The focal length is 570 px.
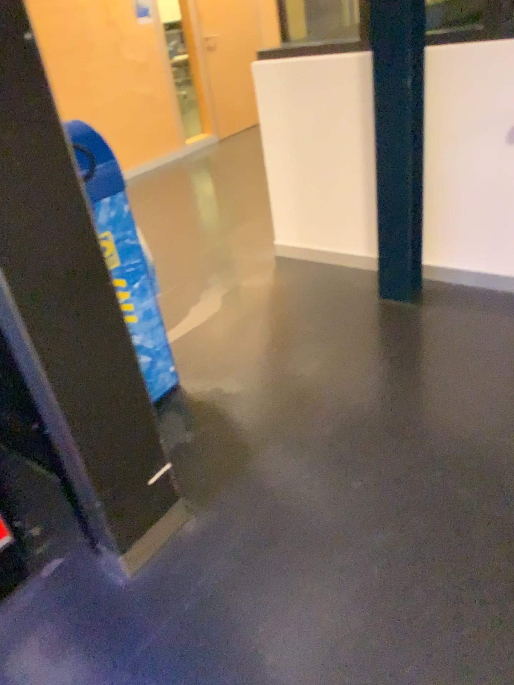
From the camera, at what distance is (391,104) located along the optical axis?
7.54 ft

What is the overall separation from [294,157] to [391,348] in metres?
1.24

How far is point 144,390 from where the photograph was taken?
170 cm

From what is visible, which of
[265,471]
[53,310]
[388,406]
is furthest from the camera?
[388,406]

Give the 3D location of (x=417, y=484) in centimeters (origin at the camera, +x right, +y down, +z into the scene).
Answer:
(50, 46, 174)

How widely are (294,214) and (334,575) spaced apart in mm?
2174

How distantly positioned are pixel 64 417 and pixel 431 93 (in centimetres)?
205

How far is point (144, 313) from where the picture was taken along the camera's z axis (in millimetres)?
2166

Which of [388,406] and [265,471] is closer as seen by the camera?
[265,471]

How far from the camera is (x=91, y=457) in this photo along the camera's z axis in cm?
141

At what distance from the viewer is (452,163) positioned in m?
2.54

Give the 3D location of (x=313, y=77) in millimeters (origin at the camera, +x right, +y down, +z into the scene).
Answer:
(279, -1252, 2750)

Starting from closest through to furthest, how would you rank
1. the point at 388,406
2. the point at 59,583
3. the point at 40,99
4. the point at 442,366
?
the point at 40,99 → the point at 59,583 → the point at 388,406 → the point at 442,366

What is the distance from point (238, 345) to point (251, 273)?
0.78 metres

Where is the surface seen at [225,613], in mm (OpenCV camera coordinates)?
(-80, 722, 1470)

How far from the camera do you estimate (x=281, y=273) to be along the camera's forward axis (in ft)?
10.5

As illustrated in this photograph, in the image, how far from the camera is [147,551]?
165cm

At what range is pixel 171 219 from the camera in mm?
4285

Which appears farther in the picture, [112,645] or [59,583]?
[59,583]

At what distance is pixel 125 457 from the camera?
4.93ft

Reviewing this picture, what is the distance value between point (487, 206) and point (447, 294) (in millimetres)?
437

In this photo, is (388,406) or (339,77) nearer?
(388,406)

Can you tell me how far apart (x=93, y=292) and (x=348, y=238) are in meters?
2.05
